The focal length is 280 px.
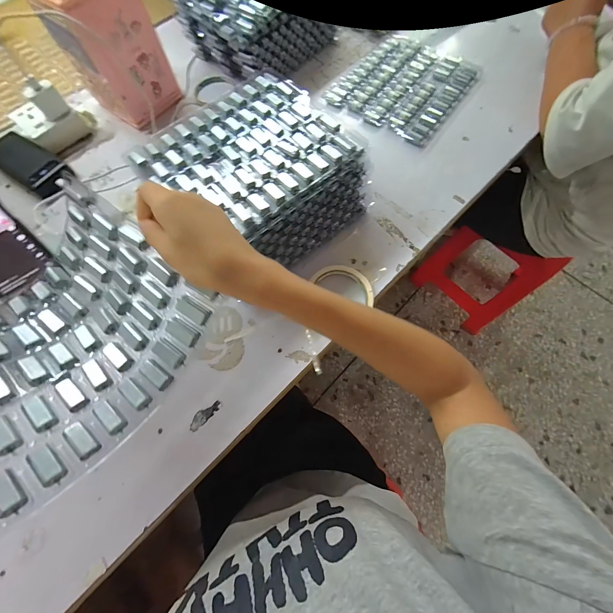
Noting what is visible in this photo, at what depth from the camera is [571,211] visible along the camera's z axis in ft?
1.936

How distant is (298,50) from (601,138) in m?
0.537

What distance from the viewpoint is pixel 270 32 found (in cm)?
49.4

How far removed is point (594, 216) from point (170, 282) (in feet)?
2.583

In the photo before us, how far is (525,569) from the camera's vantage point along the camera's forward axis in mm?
149

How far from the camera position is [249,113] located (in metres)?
0.392

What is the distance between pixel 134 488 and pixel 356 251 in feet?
1.368

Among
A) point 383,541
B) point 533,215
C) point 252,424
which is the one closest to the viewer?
point 383,541

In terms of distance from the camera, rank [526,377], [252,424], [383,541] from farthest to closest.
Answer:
[526,377] → [252,424] → [383,541]

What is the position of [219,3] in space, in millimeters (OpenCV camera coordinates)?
(-144, -503, 471)

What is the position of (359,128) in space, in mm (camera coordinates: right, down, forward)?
(94, -317, 506)

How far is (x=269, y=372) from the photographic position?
37.1 centimetres

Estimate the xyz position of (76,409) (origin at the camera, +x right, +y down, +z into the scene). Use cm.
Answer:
(-19.4, 8.7, 23.9)

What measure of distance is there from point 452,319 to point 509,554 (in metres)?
1.093

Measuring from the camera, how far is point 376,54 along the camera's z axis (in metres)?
0.570

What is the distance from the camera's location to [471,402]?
239mm

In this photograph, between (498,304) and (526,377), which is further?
(526,377)

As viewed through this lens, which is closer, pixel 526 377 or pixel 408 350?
pixel 408 350

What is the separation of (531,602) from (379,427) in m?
0.938

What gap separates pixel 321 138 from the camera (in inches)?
14.63

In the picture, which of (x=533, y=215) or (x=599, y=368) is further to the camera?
(x=599, y=368)

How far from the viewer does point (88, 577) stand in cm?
29.9

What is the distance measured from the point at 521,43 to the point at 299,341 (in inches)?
27.59
